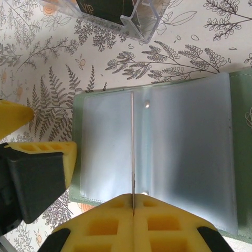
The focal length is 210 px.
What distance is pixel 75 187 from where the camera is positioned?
20.6 cm

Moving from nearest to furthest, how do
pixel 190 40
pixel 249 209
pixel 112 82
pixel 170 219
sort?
pixel 170 219, pixel 249 209, pixel 190 40, pixel 112 82

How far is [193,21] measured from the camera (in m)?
0.15

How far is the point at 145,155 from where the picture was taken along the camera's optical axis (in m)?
0.16

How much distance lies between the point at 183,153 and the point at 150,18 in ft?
0.39

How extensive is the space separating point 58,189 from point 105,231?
0.10 m

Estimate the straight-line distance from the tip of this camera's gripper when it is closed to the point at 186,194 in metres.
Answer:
0.06

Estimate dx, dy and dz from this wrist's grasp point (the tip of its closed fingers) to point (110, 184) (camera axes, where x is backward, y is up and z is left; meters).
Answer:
(-0.086, -0.016, 0.017)

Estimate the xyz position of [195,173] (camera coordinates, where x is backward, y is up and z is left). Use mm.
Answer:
(-134, -32, -46)

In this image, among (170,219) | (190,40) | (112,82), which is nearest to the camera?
(170,219)

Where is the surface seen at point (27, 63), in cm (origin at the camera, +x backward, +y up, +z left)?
(-28.5, 8.6, 13.7)

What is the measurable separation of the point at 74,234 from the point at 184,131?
102 mm

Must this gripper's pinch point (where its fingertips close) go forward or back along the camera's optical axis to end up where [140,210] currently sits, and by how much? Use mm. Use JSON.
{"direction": "back", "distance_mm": 20}

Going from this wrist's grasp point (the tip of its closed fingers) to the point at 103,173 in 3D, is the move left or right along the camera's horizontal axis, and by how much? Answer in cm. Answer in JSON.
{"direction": "left", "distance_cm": 2.3}

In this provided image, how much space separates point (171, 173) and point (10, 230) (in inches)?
4.82

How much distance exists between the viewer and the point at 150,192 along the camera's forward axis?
0.504ft

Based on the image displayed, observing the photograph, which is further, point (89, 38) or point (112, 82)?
point (89, 38)

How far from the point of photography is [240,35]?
0.13 meters

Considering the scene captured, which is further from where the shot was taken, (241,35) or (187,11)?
(187,11)

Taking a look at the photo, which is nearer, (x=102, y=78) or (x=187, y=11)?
(x=187, y=11)

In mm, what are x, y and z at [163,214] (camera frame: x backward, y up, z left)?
(-71, -31, -13)

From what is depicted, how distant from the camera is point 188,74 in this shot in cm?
15.2

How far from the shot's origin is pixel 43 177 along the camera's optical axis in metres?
0.15

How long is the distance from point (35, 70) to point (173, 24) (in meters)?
0.19

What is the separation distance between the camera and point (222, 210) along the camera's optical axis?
0.12 meters

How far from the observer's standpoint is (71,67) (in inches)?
9.06

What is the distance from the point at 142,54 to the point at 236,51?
7.5 cm
